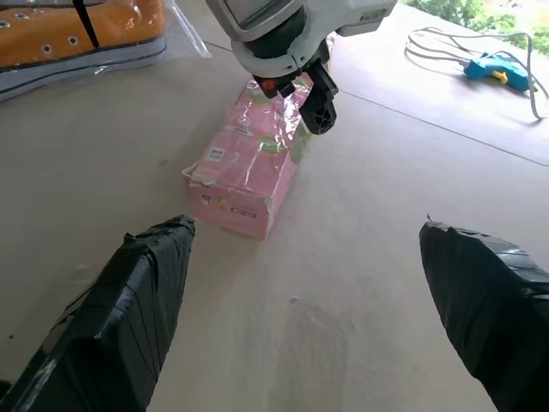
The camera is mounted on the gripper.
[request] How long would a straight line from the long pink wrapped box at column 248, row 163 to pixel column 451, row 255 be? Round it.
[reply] around 16 centimeters
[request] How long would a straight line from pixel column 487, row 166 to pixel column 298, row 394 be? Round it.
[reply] around 29 centimeters
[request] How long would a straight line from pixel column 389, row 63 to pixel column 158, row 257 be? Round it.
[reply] around 44 centimeters
